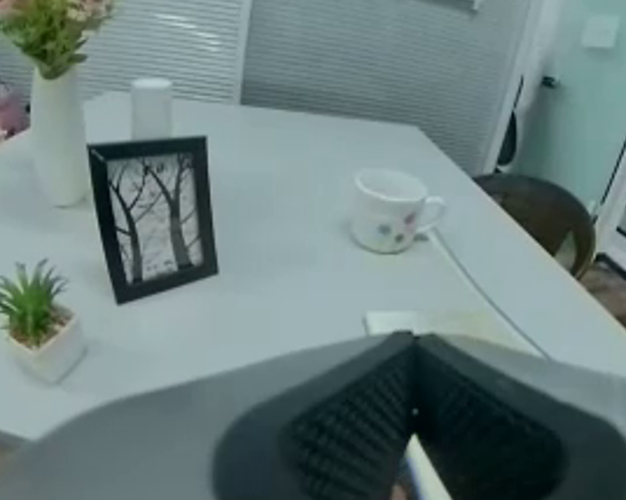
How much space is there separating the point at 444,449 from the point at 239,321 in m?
0.29

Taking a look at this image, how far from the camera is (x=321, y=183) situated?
64.4 cm

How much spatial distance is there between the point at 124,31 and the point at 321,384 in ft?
4.58

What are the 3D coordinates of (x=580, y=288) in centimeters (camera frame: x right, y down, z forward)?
(37.1, 7.6, 41.8)

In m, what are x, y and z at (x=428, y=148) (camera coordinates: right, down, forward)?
(0.315, -0.277, 0.909)

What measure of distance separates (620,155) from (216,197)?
6.765ft

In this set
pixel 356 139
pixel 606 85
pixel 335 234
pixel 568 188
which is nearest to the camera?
pixel 335 234

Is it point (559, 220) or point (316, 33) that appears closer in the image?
point (559, 220)

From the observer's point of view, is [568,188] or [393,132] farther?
[568,188]

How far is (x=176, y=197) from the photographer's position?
0.36m

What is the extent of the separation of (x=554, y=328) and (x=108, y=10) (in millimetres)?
634

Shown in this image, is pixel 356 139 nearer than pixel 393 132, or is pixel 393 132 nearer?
pixel 356 139

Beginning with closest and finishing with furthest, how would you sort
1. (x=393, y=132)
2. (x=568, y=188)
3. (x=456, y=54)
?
(x=393, y=132), (x=456, y=54), (x=568, y=188)

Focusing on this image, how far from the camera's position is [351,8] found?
1035 mm

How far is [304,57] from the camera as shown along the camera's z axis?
1.14 meters

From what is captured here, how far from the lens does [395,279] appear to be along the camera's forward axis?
1.421 feet

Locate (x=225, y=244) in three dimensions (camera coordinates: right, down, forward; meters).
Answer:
(-0.111, -0.006, 0.465)

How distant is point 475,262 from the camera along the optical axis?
47.0 centimetres

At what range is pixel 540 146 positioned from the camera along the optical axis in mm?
2083

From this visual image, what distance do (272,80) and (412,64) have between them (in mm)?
530

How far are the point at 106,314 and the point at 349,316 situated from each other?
239 millimetres

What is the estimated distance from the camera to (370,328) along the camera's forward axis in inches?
14.22

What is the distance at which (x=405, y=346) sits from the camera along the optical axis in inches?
4.01
